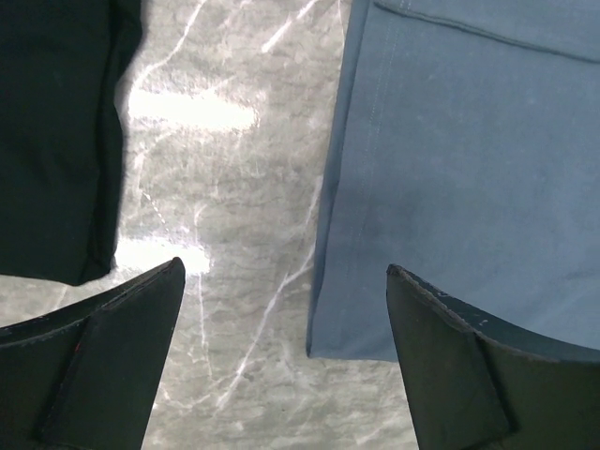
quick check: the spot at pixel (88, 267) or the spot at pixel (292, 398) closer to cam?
The spot at pixel (88, 267).
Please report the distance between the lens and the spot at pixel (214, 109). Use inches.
8.9 in.
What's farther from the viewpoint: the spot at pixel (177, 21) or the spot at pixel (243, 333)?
The spot at pixel (243, 333).
